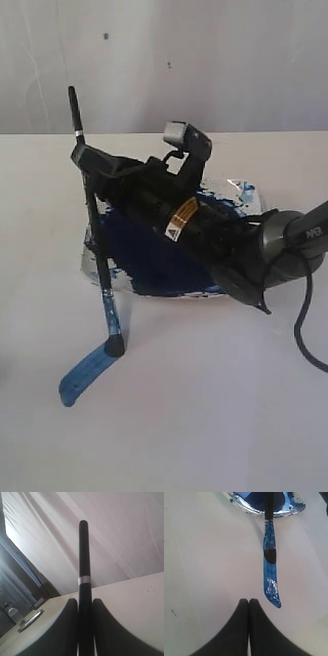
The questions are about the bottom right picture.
The distance between the lens and the paper at column 216, row 553 is 21.1 cm.
Between the spot at column 320, row 624 and the spot at column 172, row 621, the more distant from the lens is the spot at column 320, row 624.
Looking through the camera, the spot at column 311, row 507 is about 46.1 cm away.
Of the spot at column 284, row 507 and the spot at column 190, row 547, the one sitting further away is the spot at column 284, row 507.
